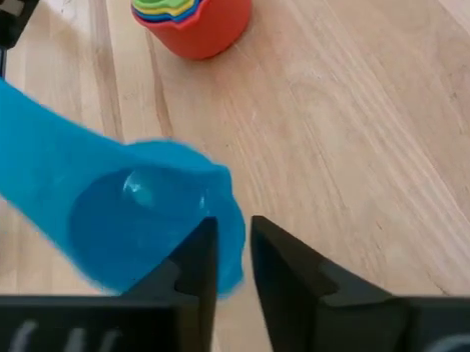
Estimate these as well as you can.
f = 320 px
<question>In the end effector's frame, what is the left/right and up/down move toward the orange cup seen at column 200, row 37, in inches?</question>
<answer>0.4 inches to the left / 2.6 inches up</answer>
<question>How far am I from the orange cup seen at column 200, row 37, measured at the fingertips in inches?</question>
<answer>about 6.4 inches</answer>
